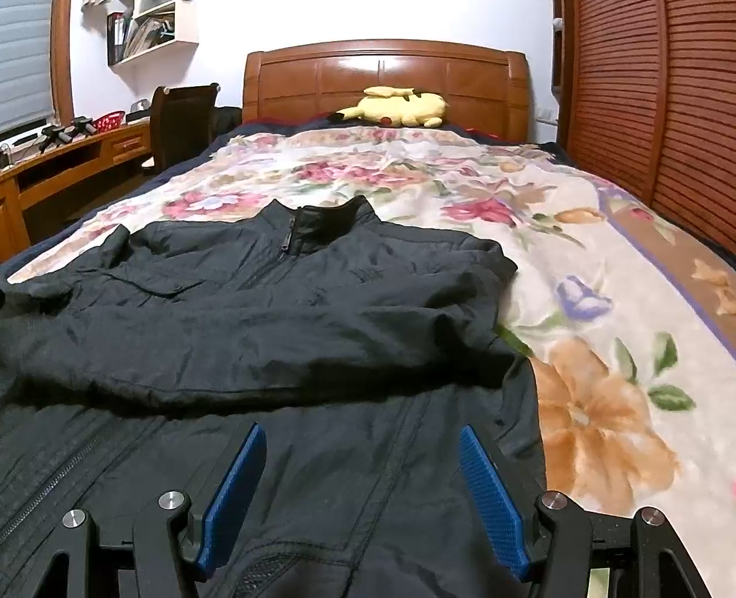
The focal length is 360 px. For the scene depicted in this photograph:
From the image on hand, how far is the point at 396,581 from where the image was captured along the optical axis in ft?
0.381

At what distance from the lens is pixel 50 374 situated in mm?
187

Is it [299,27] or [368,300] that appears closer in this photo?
[368,300]

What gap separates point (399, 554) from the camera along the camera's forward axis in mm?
128

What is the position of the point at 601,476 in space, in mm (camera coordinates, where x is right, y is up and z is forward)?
(139, -100, 167)

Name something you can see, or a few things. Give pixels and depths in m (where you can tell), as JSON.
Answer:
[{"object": "slatted wooden wardrobe", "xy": [718, 112]}, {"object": "desk", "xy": [13, 195]}, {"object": "wooden headboard", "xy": [382, 78], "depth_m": 1.534}, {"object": "yellow plush toy", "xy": [401, 105], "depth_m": 1.437}]

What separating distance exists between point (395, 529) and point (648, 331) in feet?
1.029

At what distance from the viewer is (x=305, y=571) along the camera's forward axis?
117 millimetres

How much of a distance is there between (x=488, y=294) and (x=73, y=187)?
5.568 ft

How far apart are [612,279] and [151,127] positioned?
1.440 meters

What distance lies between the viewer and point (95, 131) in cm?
125.7

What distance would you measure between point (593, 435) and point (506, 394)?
0.265 ft

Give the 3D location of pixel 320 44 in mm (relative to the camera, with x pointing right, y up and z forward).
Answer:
(-227, 1287, 1528)

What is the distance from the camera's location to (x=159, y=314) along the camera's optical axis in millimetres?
262

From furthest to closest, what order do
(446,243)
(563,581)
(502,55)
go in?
(502,55) > (446,243) > (563,581)

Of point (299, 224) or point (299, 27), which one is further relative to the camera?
point (299, 27)

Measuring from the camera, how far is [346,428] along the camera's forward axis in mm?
186

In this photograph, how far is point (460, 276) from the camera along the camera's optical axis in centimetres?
26.2
